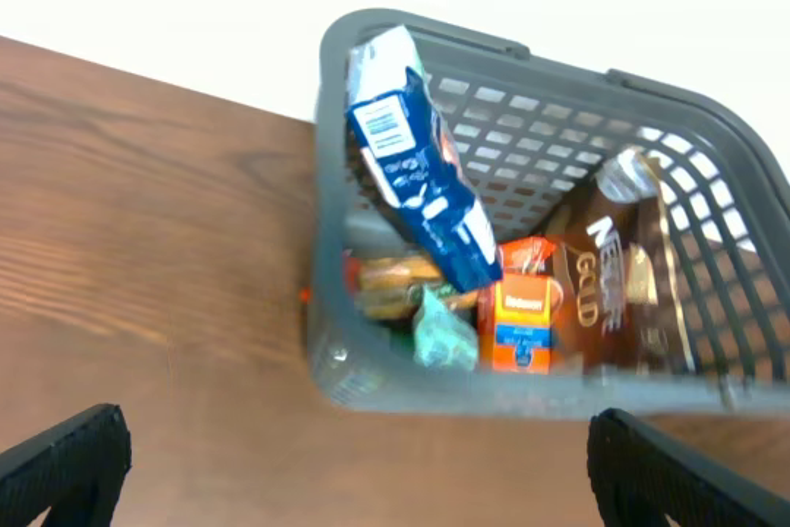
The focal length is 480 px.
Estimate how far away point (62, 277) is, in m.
0.478
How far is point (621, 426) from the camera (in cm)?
8.4
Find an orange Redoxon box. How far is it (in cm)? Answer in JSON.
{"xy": [515, 302], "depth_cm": 50.2}
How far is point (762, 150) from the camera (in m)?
0.436
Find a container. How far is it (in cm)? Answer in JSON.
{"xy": [540, 114], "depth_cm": 45.5}
